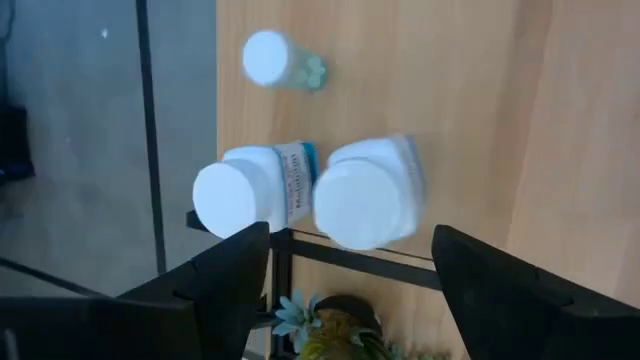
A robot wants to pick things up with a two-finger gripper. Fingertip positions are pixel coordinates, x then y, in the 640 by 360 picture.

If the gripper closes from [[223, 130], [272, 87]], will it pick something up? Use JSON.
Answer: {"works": false, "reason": "finger_hits_object"}

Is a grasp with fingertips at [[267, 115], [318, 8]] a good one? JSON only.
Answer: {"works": true}

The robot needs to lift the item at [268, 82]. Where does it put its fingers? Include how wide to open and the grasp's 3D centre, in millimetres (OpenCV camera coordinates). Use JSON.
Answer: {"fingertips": [[282, 108], [303, 21]], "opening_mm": 49, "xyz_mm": [-18, -67, 187]}

